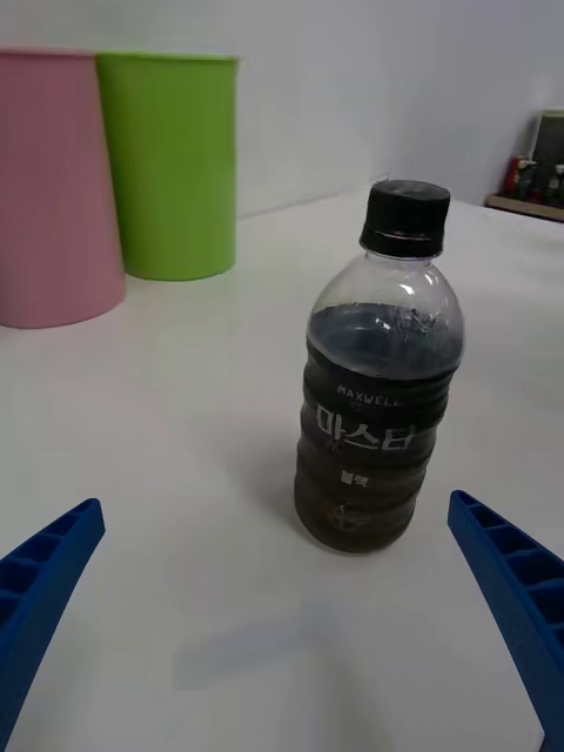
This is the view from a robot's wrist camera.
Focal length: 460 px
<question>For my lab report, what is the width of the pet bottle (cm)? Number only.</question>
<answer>6</answer>
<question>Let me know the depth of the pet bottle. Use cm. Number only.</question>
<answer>19</answer>
